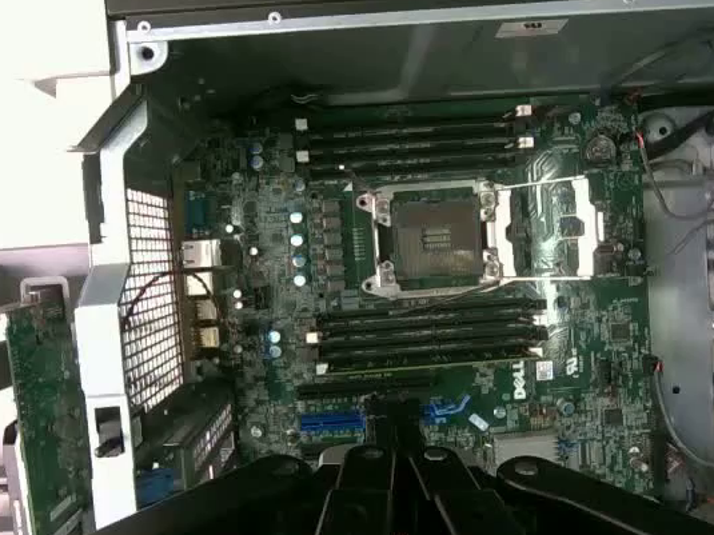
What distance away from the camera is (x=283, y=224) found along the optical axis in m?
0.348

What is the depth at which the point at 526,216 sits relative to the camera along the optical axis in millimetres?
348

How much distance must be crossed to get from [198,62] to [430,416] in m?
0.253

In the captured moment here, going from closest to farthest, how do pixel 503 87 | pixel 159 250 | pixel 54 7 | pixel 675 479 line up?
pixel 54 7
pixel 159 250
pixel 503 87
pixel 675 479

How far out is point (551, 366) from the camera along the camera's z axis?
35.2 centimetres

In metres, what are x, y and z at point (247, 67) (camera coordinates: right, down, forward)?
(-0.053, -0.098, 0.255)

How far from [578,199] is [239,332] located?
22.8 centimetres

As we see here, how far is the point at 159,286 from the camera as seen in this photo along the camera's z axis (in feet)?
0.934

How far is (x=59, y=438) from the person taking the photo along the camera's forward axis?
317mm

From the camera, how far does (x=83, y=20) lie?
0.645ft

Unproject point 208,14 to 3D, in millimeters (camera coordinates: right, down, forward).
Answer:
(-57, -97, 200)

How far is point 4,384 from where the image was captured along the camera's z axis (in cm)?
34.0

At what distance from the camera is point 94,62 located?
0.198 m

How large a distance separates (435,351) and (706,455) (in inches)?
8.33

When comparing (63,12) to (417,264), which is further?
(417,264)

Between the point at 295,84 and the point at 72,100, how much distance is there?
0.444ft

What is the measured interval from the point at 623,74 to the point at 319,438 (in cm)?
29.9

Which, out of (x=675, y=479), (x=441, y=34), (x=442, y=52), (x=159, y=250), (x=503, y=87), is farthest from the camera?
(x=675, y=479)

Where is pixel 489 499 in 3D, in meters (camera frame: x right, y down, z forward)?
(0.022, 0.039, 0.087)

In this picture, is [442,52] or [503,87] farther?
[503,87]

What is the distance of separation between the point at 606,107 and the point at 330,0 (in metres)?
0.229

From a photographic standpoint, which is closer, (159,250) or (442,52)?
(442,52)

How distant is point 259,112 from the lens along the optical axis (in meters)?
0.340
